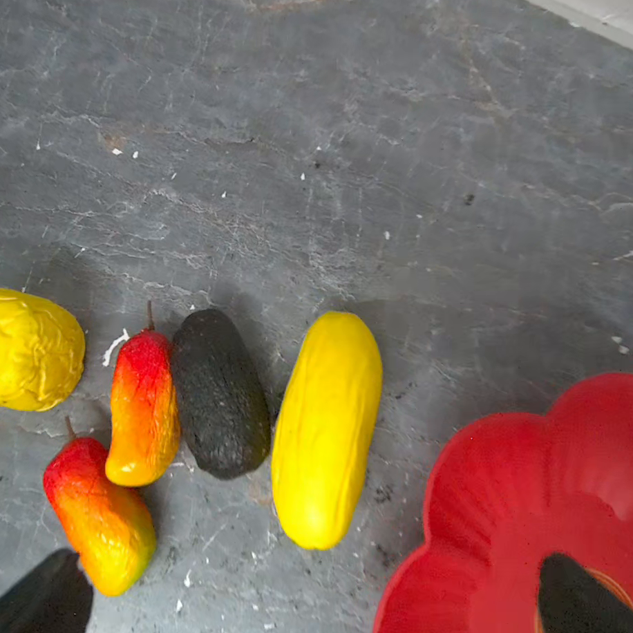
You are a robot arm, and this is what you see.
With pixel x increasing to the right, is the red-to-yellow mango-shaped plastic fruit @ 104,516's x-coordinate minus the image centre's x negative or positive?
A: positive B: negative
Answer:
B
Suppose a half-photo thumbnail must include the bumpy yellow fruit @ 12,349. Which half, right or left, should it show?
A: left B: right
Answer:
A
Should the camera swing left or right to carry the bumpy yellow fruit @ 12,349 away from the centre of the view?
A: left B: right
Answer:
B
